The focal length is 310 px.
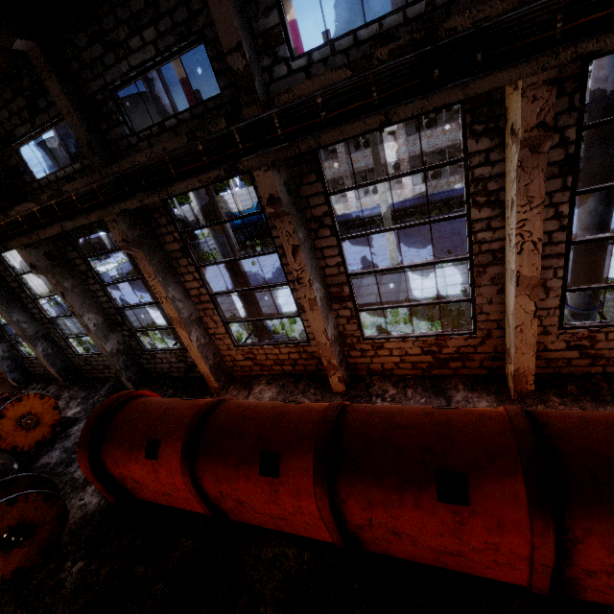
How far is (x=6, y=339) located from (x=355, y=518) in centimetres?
1918

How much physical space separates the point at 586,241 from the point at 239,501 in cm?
845

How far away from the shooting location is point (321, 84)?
504 cm

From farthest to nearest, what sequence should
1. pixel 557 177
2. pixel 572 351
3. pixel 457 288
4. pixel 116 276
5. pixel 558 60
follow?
pixel 116 276 > pixel 457 288 > pixel 572 351 > pixel 557 177 > pixel 558 60

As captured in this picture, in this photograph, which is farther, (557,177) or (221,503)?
(221,503)

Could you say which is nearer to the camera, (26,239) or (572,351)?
(572,351)

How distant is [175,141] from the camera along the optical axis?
20.7ft

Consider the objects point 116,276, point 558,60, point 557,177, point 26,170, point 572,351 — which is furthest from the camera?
point 116,276

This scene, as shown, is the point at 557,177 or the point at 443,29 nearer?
the point at 443,29

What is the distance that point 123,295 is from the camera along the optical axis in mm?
28938

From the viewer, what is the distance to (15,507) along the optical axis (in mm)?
6906

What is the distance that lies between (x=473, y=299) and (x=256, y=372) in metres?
7.26

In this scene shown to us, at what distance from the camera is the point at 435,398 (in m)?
8.01

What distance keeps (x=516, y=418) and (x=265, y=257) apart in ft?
75.7

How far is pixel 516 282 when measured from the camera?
233 inches

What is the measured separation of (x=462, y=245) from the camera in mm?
16609

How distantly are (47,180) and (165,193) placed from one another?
5.16m

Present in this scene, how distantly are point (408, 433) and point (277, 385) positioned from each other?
18.9 feet

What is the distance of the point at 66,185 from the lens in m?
7.79

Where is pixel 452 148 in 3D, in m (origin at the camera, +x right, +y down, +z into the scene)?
(20.15, -22.01, 42.56)

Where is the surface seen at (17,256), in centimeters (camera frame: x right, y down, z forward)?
(-3604, -628, 3825)

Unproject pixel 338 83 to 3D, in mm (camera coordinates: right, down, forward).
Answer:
(506, -3621, 4984)

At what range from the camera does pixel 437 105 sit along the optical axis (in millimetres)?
4727
